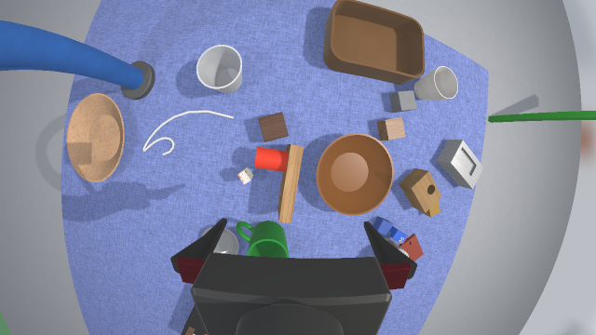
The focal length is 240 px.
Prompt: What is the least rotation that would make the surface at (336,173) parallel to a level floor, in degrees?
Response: 1

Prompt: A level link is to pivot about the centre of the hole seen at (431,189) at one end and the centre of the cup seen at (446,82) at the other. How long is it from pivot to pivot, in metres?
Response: 0.24

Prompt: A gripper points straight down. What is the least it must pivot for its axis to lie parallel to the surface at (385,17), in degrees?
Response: 0

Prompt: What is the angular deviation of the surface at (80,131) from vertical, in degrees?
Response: 43

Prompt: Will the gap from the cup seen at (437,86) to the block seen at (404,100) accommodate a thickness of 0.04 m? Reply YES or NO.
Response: NO

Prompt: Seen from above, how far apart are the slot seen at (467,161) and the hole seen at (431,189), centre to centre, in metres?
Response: 0.13

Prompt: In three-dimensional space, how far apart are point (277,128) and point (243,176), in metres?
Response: 0.11

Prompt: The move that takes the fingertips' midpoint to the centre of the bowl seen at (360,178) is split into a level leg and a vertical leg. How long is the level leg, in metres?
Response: 0.15

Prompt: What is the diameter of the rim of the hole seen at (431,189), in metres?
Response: 0.02

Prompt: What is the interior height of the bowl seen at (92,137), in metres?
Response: 0.04

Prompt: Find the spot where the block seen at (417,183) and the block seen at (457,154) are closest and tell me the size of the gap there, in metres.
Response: 0.06

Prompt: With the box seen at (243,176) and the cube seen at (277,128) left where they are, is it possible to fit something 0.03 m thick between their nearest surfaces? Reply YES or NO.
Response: YES

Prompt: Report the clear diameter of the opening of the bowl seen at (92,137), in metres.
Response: 0.19

